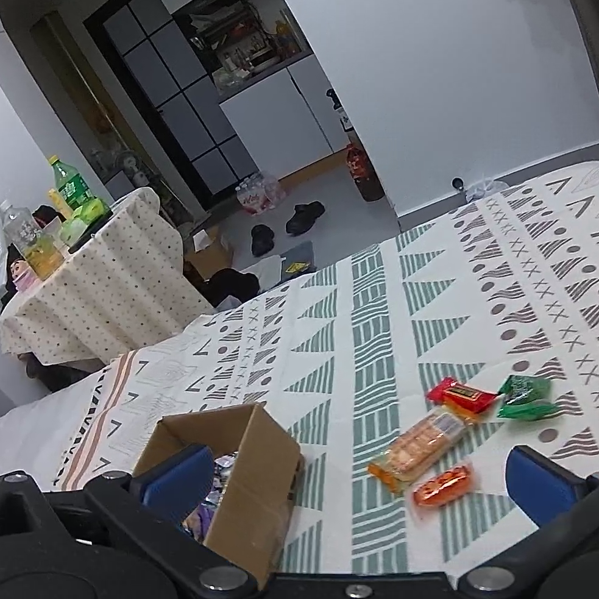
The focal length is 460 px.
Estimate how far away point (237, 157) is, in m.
3.23
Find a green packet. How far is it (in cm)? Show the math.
Location: (526, 397)
Edges: (527, 421), (530, 375)
Apparent span = √((530 − 527)² + (421 − 375)²) = 46 px
Real span ≈ 4.0 cm
Depth = focal length × real span / apparent span = 460 × 4.0 / 46 = 40.0 cm
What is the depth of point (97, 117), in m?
2.77
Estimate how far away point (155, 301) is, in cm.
105.2
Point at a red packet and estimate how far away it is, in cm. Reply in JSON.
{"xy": [462, 397], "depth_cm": 42.7}
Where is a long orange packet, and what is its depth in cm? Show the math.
Location: (419, 443)
Edges: (381, 481), (456, 414)
Apparent span = √((456 − 381)² + (481 − 414)²) = 101 px
Real span ≈ 9.1 cm
Depth = focal length × real span / apparent span = 460 × 9.1 / 101 = 41.4 cm
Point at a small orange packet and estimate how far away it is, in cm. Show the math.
Location: (443, 485)
Edges: (414, 503), (472, 474)
Apparent span = √((472 − 414)² + (503 − 474)²) = 65 px
Real span ≈ 5.3 cm
Depth = focal length × real span / apparent span = 460 × 5.3 / 65 = 37.5 cm
